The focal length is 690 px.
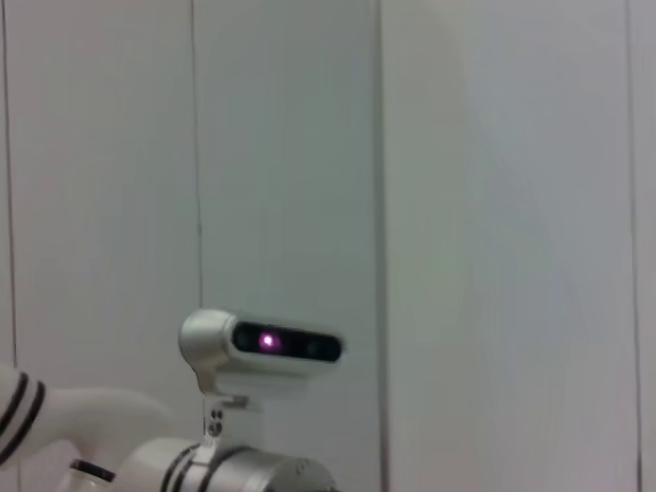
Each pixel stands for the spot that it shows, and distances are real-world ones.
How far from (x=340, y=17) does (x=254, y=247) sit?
0.474 m

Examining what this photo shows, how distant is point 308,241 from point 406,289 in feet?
0.775

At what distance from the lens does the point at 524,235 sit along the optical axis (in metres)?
0.803

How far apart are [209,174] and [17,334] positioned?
480mm

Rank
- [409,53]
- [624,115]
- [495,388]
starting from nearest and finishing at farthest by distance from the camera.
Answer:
1. [624,115]
2. [495,388]
3. [409,53]

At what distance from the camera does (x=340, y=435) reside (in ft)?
4.527

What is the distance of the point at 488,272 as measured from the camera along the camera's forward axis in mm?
900

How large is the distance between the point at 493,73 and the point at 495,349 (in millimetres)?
350

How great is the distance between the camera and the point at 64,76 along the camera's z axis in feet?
4.330

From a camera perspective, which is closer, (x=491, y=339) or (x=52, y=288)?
(x=491, y=339)

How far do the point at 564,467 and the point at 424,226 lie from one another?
1.582ft

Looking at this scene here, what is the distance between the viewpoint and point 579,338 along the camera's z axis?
2.300ft

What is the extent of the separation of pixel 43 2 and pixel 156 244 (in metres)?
0.496

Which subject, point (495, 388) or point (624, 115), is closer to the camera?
point (624, 115)

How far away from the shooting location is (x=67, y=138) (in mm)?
1325

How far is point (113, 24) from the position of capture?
1319 millimetres

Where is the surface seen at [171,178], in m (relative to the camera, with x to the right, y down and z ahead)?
(-0.304, -0.130, 1.340)

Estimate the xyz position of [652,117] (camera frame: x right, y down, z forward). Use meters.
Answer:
(0.271, -0.107, 0.582)

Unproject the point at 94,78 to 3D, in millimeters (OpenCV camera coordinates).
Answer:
(-442, -317, 1323)

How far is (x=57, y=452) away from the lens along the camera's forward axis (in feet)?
4.391

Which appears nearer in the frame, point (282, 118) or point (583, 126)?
point (583, 126)

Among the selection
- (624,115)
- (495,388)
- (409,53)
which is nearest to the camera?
(624,115)

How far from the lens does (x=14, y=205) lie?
132.5cm
